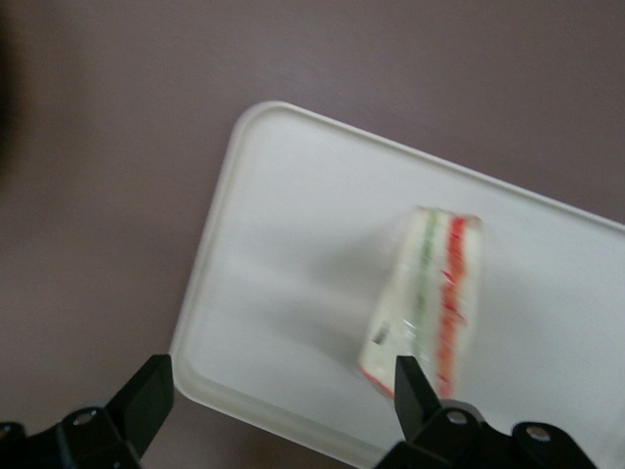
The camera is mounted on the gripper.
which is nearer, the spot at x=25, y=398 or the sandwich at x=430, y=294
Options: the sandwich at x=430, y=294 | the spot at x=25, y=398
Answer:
the sandwich at x=430, y=294
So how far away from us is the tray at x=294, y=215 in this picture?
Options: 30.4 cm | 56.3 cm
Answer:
30.4 cm
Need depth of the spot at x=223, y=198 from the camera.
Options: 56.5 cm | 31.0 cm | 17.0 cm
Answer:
31.0 cm
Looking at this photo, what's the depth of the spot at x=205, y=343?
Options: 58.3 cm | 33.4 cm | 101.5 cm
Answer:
33.4 cm
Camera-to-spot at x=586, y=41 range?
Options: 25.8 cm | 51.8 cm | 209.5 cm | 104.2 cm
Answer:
25.8 cm
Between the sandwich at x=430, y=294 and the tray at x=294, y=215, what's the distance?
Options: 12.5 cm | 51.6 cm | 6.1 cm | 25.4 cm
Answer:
12.5 cm
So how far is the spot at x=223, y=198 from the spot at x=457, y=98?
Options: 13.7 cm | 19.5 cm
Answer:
19.5 cm
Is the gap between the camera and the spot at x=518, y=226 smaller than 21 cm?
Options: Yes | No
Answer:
No
